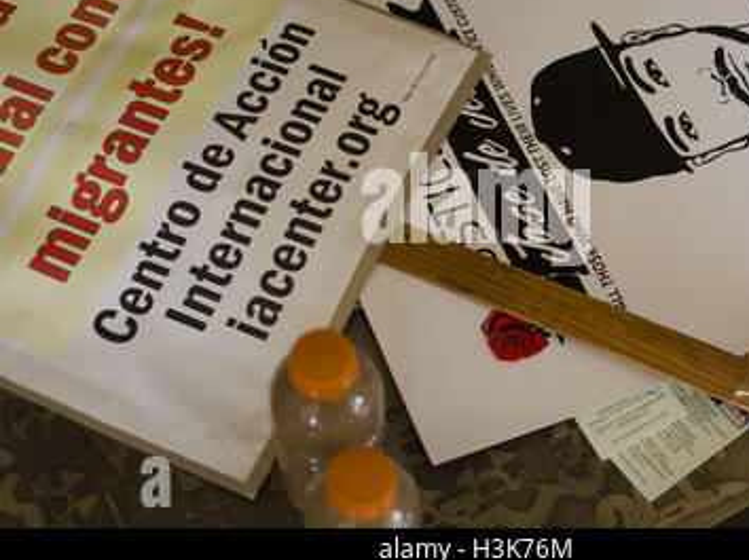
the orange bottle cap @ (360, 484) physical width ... 3.8 centimeters
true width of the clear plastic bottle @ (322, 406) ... 6.7 centimeters
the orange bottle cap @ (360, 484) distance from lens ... 73.1 centimeters
